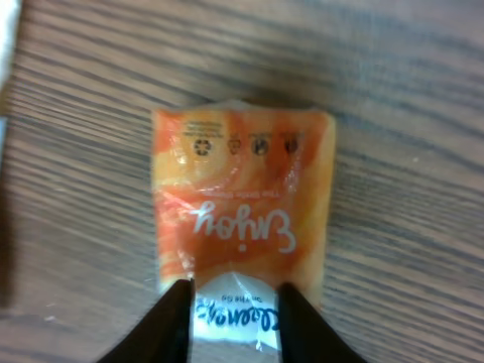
Robot: what's my move to the packet @ <243, 155> in my own frame, on all axes?
(A) 2 mm to the right, 40 mm up, 12 mm forward
(B) 2 mm to the right, 40 mm down, 12 mm forward
A
